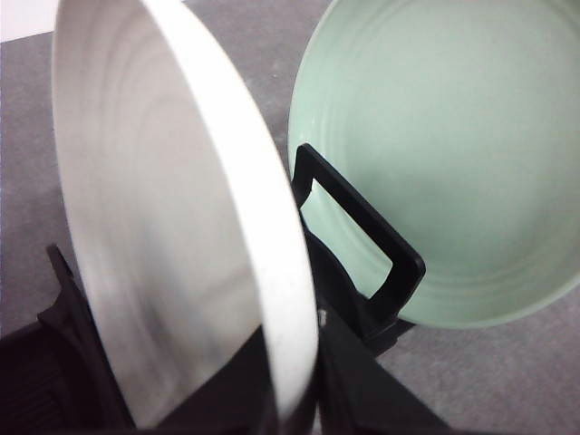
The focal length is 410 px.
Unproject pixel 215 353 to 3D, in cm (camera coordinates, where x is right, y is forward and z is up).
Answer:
(-3.4, 16.1, -5.3)

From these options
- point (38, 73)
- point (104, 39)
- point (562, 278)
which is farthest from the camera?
point (38, 73)

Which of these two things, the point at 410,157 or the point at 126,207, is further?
the point at 410,157

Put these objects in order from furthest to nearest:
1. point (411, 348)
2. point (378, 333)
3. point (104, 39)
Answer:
point (411, 348)
point (378, 333)
point (104, 39)

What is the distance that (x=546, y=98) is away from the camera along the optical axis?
0.193m

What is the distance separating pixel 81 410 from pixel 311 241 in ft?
0.514

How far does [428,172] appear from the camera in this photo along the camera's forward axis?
242 mm

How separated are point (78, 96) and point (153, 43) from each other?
7.8cm

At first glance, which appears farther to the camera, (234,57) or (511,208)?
(234,57)

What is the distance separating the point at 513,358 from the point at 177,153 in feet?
0.778

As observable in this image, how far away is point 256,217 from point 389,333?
0.200 meters

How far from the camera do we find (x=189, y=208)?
0.156 m

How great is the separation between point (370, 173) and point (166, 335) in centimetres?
15.5

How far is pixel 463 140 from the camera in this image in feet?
0.742

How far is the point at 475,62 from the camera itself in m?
0.216

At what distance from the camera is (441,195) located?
23.6 centimetres

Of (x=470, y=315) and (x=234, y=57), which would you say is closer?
(x=470, y=315)

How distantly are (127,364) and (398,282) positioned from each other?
0.487ft

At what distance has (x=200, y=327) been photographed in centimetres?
16.8

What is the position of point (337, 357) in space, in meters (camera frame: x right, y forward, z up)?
(0.008, 0.093, -0.032)

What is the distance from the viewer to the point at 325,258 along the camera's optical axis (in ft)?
0.868

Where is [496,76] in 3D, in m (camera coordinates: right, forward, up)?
(0.098, 0.210, 0.071)

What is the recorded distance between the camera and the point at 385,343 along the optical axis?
25.0 centimetres
